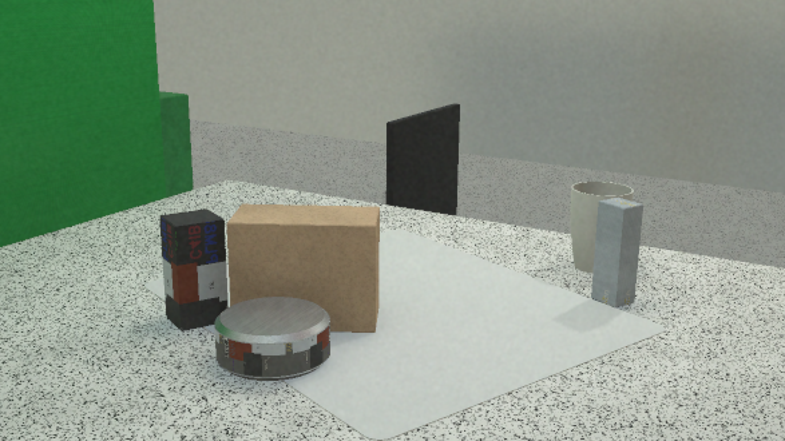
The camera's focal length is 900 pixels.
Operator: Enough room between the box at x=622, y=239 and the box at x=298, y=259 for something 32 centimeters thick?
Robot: no
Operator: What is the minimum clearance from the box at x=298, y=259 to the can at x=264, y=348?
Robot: 1 centimeter
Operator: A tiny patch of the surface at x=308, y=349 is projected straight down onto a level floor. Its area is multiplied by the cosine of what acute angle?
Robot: 90 degrees
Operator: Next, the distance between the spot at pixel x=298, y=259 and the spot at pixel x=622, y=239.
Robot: 28 centimeters
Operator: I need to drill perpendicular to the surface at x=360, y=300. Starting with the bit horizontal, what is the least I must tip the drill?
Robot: 0 degrees
